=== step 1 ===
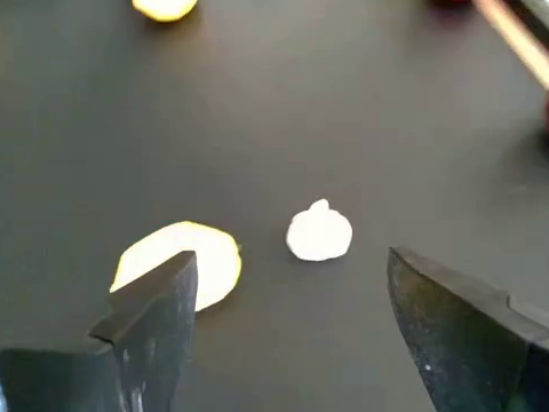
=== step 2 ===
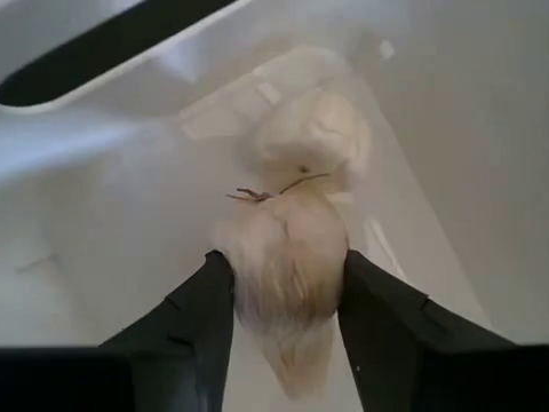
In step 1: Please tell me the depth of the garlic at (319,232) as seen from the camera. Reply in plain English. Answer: 22.9 cm, roughly.
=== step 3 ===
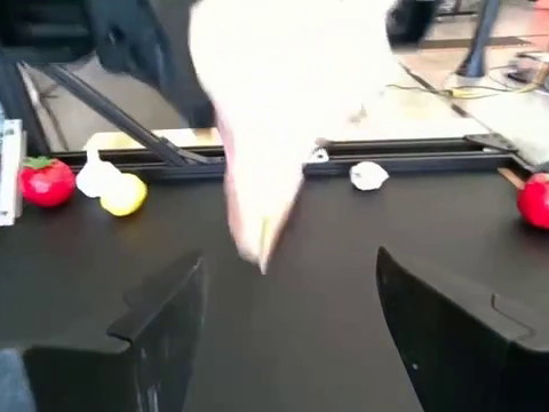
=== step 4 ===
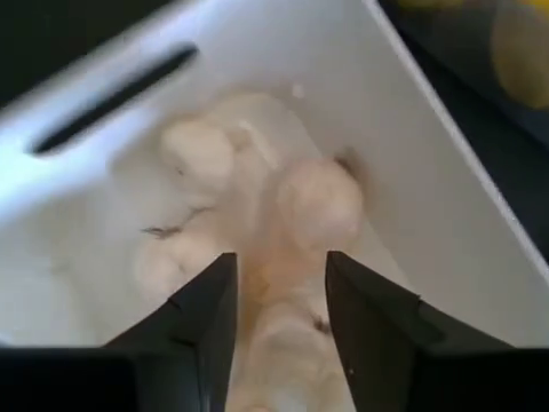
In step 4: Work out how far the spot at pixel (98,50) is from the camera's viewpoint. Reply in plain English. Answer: The camera is 16.5 cm from the spot at pixel (98,50).
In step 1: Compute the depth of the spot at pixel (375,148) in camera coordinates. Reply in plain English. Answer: Approximately 28.2 cm.
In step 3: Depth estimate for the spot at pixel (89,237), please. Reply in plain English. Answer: It's roughly 44.9 cm from the lens.
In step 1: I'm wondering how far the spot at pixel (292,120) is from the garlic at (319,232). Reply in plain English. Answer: It's about 10.8 cm.
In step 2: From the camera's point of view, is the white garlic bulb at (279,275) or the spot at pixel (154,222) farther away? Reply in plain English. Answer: That's the spot at pixel (154,222).
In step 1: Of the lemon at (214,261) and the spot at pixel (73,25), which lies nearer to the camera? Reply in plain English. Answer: the lemon at (214,261)
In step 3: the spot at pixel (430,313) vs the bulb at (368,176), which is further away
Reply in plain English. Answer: That would be the bulb at (368,176).
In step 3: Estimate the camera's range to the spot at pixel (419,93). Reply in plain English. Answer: It's roughly 322.8 cm from the lens.
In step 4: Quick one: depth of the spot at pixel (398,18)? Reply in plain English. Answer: I'd say 18.6 cm.
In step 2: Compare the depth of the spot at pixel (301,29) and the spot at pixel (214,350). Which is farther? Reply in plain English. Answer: The spot at pixel (301,29), I'd say.
